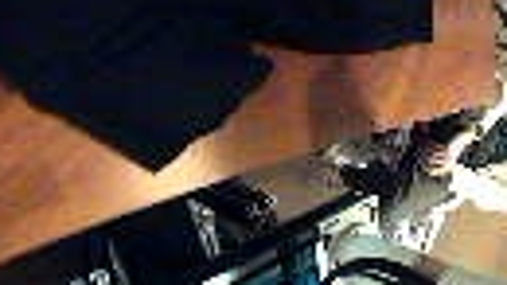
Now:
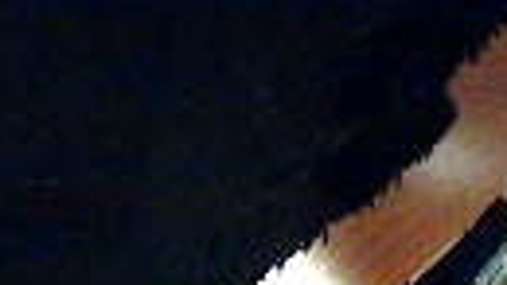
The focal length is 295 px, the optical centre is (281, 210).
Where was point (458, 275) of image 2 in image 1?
[308, 220]
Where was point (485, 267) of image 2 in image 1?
[323, 218]
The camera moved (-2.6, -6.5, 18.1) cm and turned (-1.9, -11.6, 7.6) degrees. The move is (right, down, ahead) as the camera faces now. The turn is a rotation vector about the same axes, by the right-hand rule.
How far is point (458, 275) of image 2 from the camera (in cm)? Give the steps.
In image 1: (308, 220)
Lens distortion: too large to triangulate
Depth ≈ 22.2 cm
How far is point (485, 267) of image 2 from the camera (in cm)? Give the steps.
In image 1: (323, 218)
Lens distortion: too large to triangulate
Depth ≈ 21.3 cm
